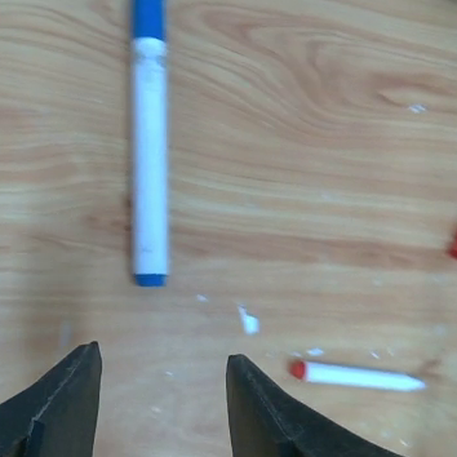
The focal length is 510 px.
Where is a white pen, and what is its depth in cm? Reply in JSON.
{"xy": [149, 75], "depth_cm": 22.8}
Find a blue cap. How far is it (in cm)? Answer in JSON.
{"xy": [154, 26], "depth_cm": 22.8}
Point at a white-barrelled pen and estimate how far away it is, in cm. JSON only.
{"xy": [306, 371], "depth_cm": 25.6}
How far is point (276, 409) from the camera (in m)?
0.098
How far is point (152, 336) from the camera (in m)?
0.243
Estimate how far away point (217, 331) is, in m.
0.252
